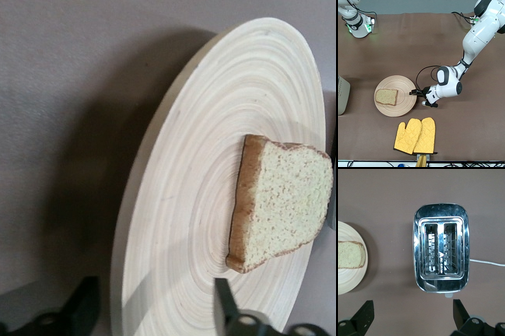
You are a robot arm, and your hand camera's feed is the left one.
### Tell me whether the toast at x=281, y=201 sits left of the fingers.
No

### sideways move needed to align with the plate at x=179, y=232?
Right: 0.014 meters

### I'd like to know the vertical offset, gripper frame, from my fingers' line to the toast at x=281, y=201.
Up: 0.041 meters

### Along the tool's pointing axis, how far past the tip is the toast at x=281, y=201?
Around 0.118 meters

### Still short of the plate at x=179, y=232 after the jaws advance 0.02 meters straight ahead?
Yes

